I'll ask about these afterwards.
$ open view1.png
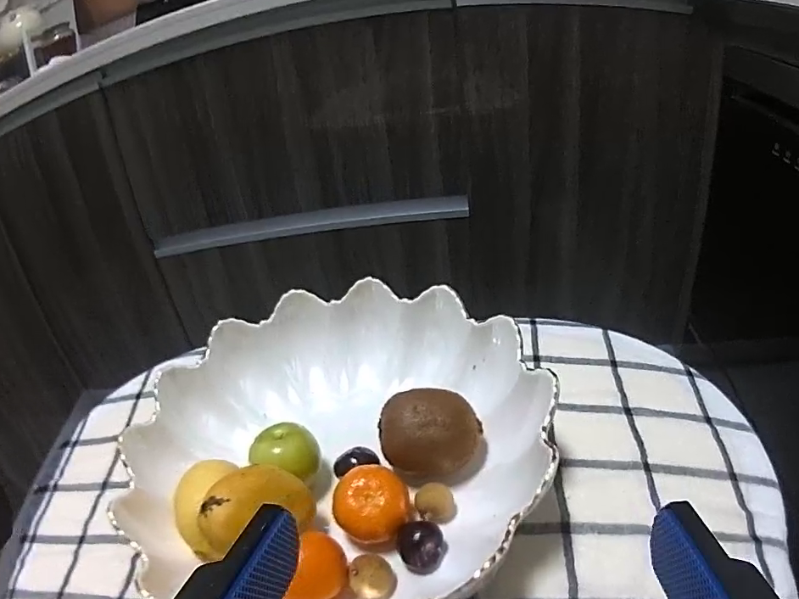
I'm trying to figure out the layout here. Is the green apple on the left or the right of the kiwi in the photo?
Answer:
left
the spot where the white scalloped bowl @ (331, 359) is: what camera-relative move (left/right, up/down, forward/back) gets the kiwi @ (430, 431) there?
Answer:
8.7 cm left; 4.5 cm up; 9.5 cm forward
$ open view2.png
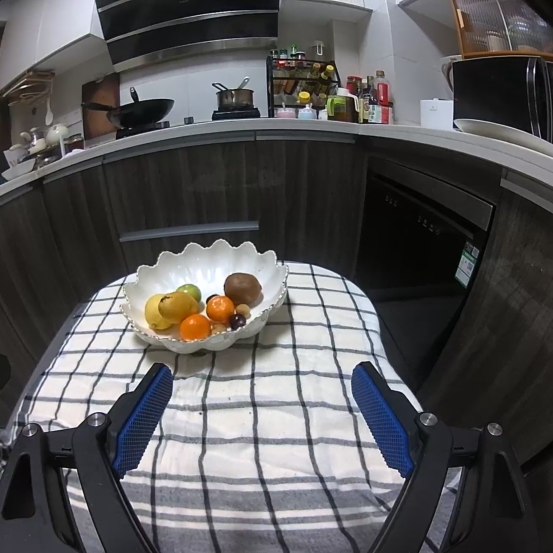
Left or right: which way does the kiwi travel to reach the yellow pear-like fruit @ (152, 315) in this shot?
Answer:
left
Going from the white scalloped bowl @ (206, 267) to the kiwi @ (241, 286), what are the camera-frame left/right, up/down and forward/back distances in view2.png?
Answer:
8.2 cm right; 4.3 cm down; 10.0 cm back
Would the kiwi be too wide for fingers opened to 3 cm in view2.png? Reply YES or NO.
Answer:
YES
